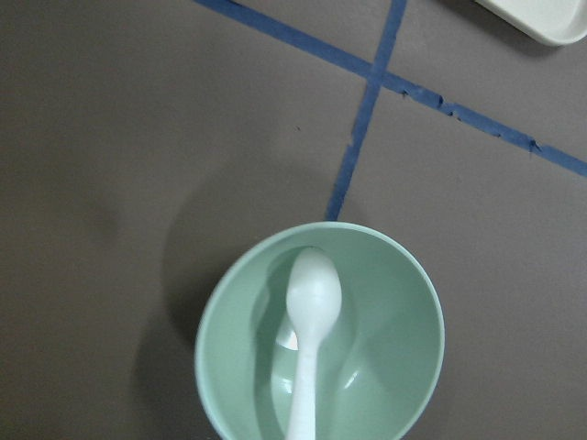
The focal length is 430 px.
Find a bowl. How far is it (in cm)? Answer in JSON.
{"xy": [380, 357], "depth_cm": 26.1}
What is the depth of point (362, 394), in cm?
26.1
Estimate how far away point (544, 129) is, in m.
0.302
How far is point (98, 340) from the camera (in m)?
0.245
